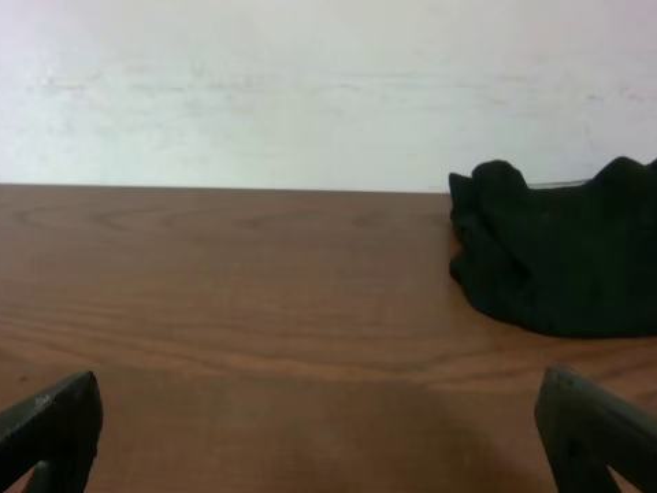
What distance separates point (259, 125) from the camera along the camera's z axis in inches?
22.85

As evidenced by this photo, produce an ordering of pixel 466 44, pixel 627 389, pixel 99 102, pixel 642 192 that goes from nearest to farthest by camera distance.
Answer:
pixel 627 389, pixel 642 192, pixel 466 44, pixel 99 102

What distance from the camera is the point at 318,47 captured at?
0.528 meters

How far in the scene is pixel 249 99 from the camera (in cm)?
56.5

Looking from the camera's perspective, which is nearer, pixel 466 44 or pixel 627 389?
pixel 627 389

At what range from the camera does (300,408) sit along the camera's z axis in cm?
30.4

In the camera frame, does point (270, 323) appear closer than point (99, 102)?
Yes

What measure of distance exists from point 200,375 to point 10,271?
0.892 ft

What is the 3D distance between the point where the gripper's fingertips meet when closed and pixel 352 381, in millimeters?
239

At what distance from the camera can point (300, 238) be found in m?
0.506

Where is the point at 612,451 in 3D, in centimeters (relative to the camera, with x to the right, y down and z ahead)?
(4.6, 3.3, 7.2)

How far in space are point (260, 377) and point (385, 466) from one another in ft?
0.360

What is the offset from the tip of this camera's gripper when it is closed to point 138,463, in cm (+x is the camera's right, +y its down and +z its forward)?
(-11.3, 9.9, 17.2)

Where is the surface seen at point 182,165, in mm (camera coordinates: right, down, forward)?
(-205, -115, 617)

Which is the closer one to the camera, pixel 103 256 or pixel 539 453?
pixel 539 453

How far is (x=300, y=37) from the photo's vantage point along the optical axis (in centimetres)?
52.5

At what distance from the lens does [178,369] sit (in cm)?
33.4

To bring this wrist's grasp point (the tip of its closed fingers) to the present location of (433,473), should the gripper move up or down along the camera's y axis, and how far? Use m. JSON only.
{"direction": "down", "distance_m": 0.100}

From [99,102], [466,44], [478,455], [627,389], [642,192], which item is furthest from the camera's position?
[99,102]

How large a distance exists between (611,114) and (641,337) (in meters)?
0.303

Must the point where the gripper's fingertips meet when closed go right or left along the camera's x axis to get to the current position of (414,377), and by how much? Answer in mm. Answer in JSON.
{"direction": "right", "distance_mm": 66}

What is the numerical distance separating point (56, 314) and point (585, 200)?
0.537 metres

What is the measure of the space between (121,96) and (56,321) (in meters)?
0.331

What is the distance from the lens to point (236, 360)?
342 millimetres

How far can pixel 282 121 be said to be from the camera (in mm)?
576

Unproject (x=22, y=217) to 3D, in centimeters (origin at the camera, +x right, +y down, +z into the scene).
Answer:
(-39.5, -3.8, 55.6)

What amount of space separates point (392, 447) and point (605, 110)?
484mm
